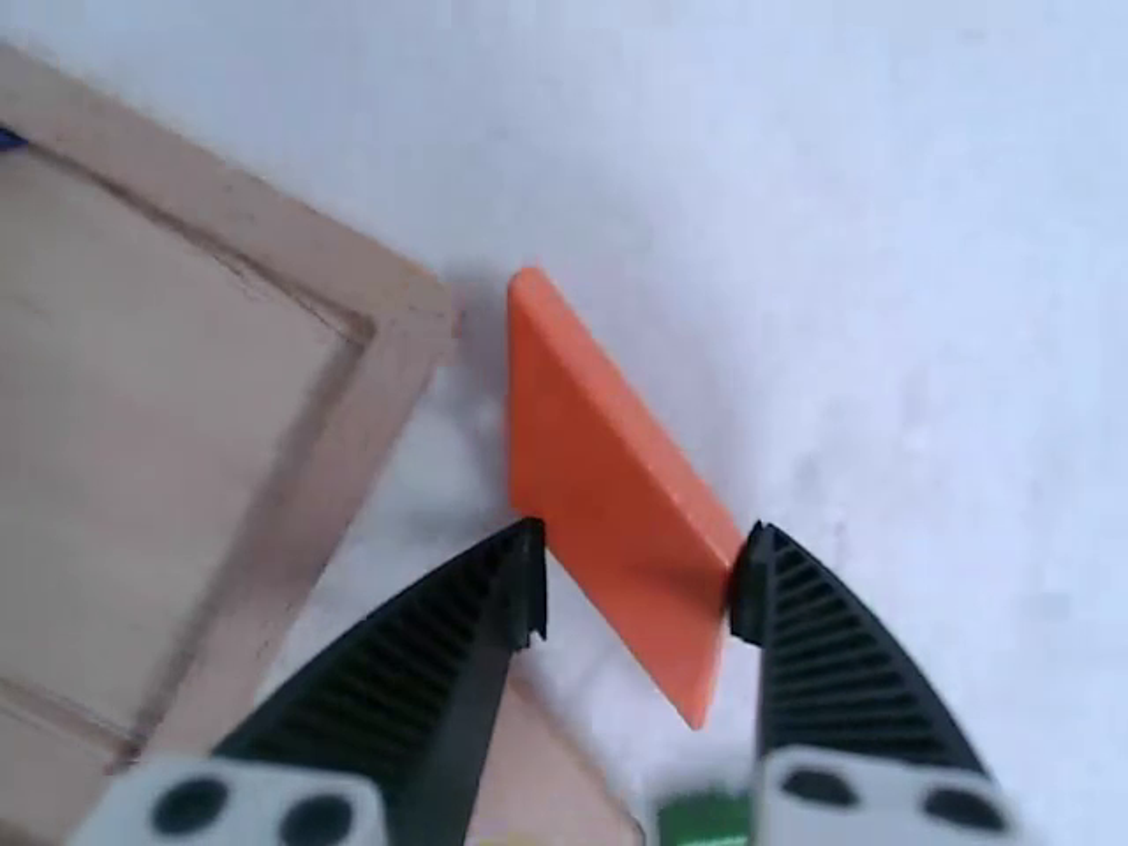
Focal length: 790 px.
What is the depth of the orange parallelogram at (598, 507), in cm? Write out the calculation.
True size: about 2.5 cm
Edge pixels: (548, 546), (676, 448)
Apparent size = sqrt((676 - 548)^2 + (546 - 448)^2) = 161 px
Depth = focal length * true size / apparent size = 790 * 2.5 / 161 = 12.3 cm
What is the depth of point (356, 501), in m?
0.118
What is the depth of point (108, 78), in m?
0.106
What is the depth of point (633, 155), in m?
0.113
